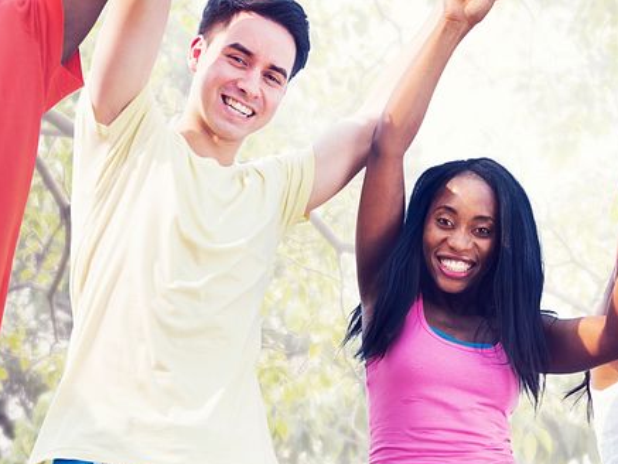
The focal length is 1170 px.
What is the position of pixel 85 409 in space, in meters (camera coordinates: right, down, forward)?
(-0.35, 0.27, 1.79)

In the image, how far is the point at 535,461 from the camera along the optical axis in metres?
5.25

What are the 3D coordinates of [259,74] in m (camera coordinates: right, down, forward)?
(-0.09, -0.28, 2.14)

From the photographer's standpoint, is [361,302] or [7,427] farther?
[7,427]

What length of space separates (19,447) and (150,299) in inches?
125

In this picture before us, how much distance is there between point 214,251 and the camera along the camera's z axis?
1.93 meters

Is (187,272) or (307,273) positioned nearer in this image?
(187,272)

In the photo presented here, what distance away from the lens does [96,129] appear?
6.52 ft

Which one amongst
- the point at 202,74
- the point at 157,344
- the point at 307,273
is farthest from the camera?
the point at 307,273

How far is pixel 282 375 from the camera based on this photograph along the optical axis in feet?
14.8

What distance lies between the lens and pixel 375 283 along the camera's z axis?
2228 millimetres

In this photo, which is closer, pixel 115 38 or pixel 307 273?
pixel 115 38

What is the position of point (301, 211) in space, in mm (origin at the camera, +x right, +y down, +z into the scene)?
(-13, -37, 2153)

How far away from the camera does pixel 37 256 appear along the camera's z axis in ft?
16.3

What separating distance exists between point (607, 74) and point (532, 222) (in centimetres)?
346

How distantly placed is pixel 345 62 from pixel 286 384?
5.55 feet

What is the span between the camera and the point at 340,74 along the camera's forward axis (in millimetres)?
5484

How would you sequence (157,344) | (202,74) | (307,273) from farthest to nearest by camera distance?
1. (307,273)
2. (202,74)
3. (157,344)

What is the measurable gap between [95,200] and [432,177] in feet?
2.16

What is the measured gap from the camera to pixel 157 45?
1982 millimetres

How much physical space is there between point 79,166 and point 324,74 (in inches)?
139

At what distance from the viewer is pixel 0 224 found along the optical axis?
152 centimetres

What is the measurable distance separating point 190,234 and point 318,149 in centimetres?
37
